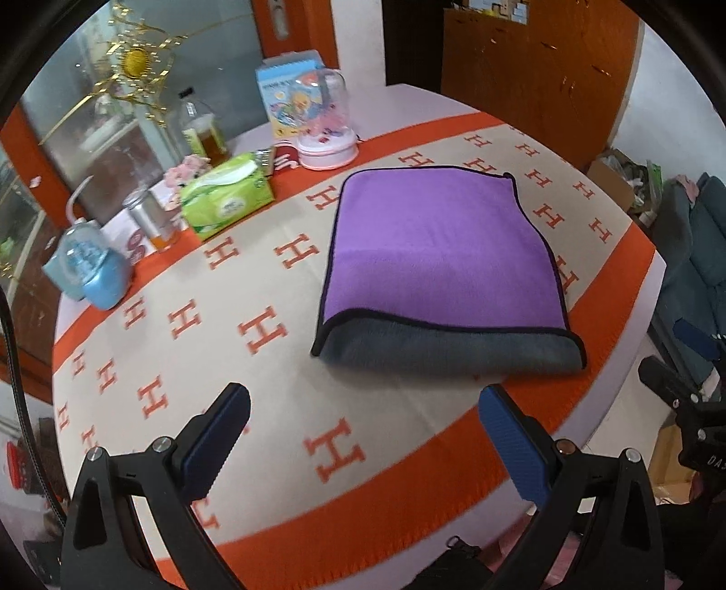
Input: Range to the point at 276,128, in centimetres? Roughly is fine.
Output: 50 centimetres.
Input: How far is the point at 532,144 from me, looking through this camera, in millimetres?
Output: 477 millimetres.
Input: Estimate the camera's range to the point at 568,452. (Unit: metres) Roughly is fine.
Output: 0.06 metres.
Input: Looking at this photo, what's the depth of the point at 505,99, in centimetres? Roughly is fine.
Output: 139 centimetres.
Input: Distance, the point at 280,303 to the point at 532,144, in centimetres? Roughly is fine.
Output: 64 centimetres.
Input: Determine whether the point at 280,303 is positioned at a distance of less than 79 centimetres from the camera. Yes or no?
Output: Yes.
